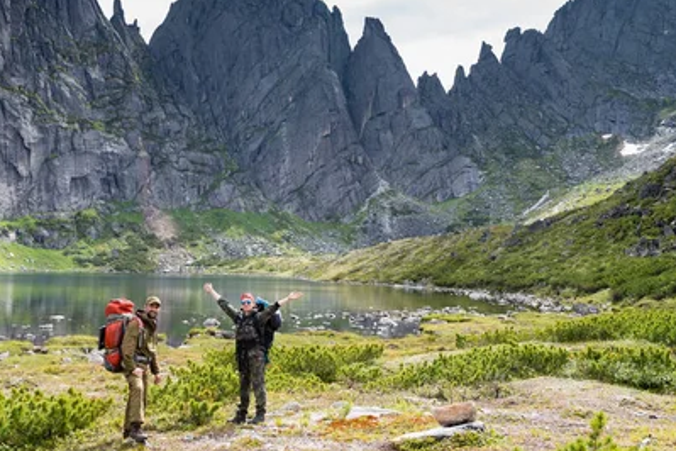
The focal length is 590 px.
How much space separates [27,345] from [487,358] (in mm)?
43783

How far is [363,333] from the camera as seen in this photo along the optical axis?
7307cm

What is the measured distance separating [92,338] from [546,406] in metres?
53.3

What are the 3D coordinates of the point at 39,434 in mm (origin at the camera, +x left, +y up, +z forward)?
(8390, -5887, 16136)

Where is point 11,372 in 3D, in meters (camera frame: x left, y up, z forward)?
(21.50, -9.68, 37.28)

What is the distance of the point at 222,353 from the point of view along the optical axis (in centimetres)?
3402

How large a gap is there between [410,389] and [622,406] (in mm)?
8097

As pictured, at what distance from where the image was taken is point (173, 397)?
20.0 meters

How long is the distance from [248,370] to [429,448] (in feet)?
21.6

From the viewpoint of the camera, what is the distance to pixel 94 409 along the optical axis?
18.1 m

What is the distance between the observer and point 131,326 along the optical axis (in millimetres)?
16530

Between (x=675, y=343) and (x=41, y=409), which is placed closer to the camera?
(x=41, y=409)

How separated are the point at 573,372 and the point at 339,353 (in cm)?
1123

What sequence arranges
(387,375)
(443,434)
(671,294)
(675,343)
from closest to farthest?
(443,434), (387,375), (675,343), (671,294)

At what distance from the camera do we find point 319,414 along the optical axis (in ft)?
64.6

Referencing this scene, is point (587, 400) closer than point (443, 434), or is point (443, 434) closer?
point (443, 434)

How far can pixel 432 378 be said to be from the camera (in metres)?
26.6

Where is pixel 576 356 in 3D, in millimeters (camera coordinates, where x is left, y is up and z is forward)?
(-10819, -5972, 28891)

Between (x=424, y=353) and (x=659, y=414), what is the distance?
22342mm

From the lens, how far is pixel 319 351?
30.4m

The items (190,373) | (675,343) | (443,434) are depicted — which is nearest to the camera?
(443,434)

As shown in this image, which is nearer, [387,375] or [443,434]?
[443,434]

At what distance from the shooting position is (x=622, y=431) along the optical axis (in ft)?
53.3
